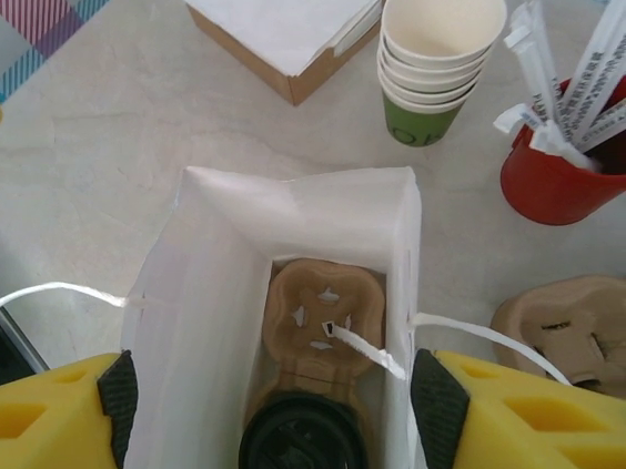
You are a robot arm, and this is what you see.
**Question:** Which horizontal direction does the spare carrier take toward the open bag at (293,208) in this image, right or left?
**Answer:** Left.

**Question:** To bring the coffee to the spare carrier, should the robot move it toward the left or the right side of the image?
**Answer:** Right.

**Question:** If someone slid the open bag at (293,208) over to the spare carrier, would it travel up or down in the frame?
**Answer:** Down.

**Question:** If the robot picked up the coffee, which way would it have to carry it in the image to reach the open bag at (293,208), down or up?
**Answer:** Up.

